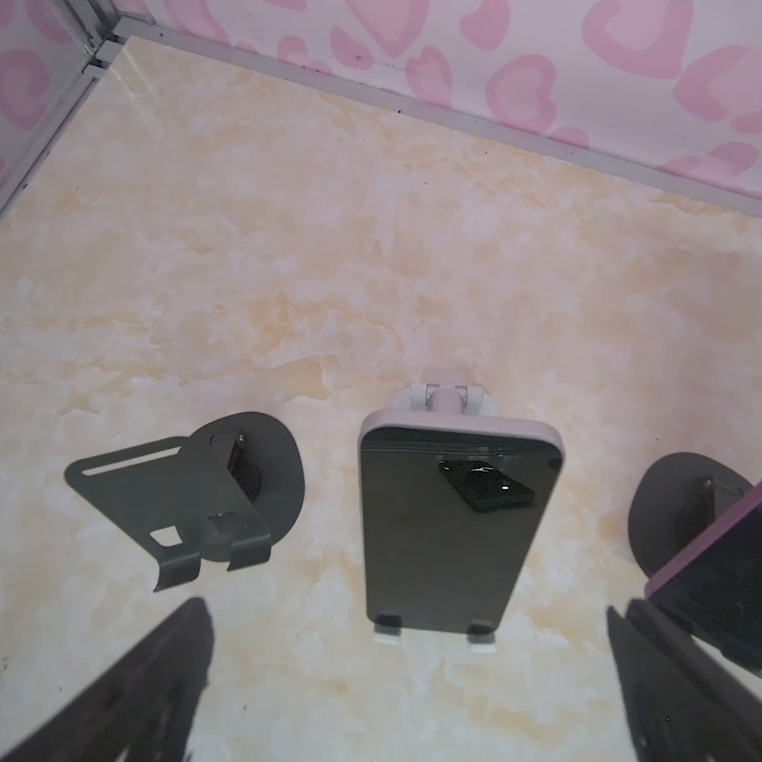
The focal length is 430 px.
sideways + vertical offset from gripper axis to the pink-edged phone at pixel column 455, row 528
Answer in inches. To center the pink-edged phone at pixel column 455, row 528 on the tool axis, the gripper moves 0.7 inches to the right and 1.5 inches down.
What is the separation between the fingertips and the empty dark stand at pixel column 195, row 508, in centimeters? Roughly 14.4 centimeters.
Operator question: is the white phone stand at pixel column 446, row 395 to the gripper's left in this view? No.
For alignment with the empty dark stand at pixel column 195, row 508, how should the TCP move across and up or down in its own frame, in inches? It's 3.9 inches to the left and 2.0 inches down in the gripper's frame.
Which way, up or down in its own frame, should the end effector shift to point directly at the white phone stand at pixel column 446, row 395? The gripper should go down.
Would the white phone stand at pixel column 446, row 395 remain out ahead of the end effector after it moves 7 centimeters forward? Yes.
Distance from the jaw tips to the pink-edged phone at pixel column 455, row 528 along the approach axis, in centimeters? 6.6 centimeters or so.
